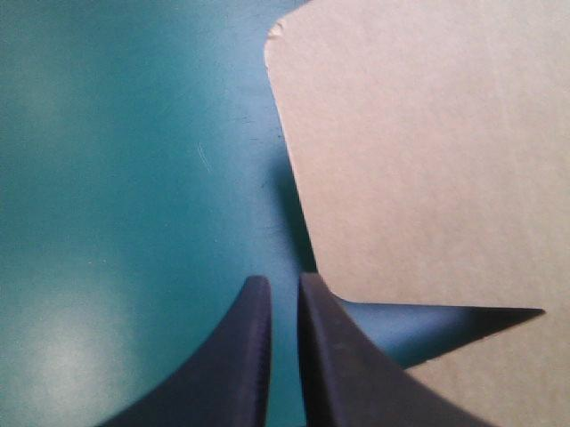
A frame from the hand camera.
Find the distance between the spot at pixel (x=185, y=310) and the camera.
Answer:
9.1 inches
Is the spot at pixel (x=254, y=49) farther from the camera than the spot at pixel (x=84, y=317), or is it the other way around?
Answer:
the spot at pixel (x=254, y=49)
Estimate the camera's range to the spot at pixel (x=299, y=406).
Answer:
8.7 inches
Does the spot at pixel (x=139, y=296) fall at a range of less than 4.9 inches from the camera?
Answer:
no
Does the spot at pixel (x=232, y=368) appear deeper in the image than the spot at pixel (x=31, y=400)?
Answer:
no
